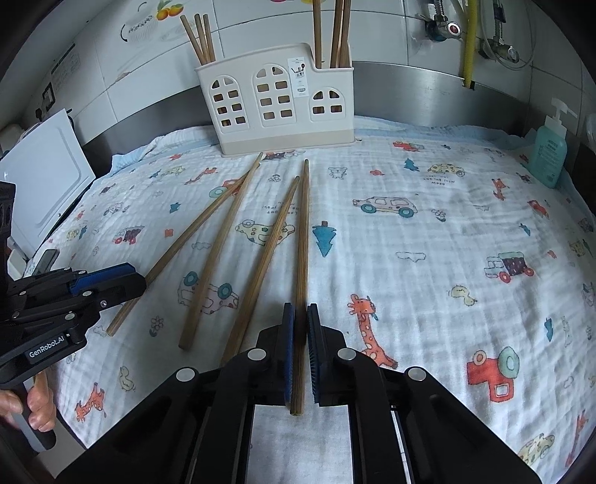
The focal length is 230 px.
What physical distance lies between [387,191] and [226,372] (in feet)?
0.65

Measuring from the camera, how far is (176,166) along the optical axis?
31.6 cm

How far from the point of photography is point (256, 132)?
0.27 metres

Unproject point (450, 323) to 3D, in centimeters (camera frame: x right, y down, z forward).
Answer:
(9.1, 4.2, 11.0)

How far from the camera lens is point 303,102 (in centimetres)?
23.2

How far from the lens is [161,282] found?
0.16 m

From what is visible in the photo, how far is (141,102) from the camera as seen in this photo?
0.35 meters

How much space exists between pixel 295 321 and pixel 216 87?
0.28 m

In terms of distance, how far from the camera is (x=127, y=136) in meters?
0.39

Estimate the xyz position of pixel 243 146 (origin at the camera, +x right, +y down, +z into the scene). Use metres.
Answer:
(-0.074, -0.146, 0.284)

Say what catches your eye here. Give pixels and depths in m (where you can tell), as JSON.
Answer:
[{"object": "white board", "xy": [48, 179]}, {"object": "teal soap pump bottle", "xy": [549, 153]}, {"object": "cream house-shaped holder", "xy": [276, 101], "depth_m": 0.231}]

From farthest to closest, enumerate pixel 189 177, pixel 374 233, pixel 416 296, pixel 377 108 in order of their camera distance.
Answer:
pixel 377 108 > pixel 189 177 > pixel 374 233 > pixel 416 296

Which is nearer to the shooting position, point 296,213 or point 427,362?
point 427,362

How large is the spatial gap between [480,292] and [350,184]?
0.492ft

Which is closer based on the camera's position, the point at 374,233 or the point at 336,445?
the point at 336,445

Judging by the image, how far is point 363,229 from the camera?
0.553ft

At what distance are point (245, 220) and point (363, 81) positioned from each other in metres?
0.32

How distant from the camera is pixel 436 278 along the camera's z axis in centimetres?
13.2
